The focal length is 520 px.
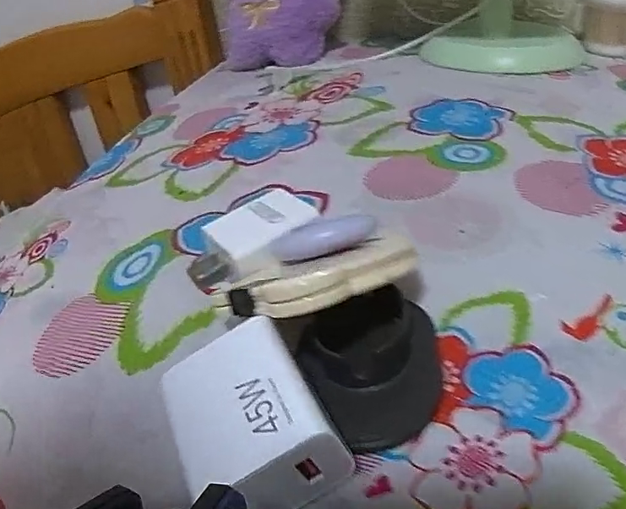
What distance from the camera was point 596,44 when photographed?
1.581ft

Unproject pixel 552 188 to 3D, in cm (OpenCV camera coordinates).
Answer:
(12.7, -3.9, 26.2)

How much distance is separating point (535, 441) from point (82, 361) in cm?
19.8

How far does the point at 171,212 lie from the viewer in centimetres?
32.1

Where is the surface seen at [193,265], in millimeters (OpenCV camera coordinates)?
(-61, 4, 262)

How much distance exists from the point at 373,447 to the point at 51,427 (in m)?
0.141

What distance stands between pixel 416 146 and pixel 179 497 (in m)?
0.252

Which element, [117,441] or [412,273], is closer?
[117,441]

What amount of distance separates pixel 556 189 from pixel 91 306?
256mm

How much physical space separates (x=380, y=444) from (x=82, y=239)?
0.846 ft

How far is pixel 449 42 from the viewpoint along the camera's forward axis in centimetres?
47.5

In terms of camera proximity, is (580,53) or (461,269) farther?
(580,53)

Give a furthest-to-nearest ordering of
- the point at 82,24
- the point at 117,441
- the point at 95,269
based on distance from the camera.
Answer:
the point at 82,24, the point at 95,269, the point at 117,441

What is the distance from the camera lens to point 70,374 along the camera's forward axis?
221 millimetres

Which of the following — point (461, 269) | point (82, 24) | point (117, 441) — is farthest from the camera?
point (82, 24)

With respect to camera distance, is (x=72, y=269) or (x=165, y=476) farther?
(x=72, y=269)

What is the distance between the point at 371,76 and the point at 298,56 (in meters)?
0.116

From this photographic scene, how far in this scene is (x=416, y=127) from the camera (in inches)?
13.95

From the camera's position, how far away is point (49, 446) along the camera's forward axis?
188 mm

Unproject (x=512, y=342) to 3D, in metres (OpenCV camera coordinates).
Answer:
(0.073, 0.032, 0.180)

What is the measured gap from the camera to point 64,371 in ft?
0.733

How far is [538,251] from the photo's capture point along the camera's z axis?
0.220m

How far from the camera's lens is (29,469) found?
0.181m
